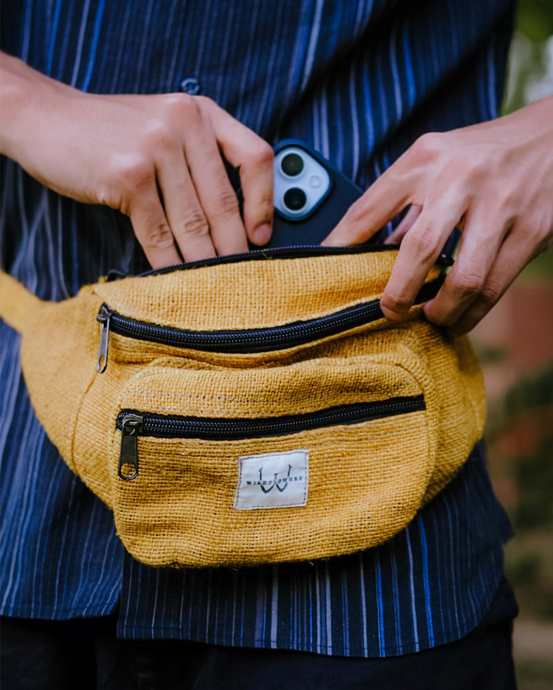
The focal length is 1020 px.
Prompt: Do you know how wide the dual camera module located at (298, 182) is, in centimeters? Reply in plain English.
Response: The estimated width of the dual camera module located at (298, 182) is 2.6 cm.

Prompt: How long is the bag front pocket located at (269, 460), as best you can tell, in centimeters? Reply in plain English.
Response: The estimate for the length of the bag front pocket located at (269, 460) is 13.5 cm.

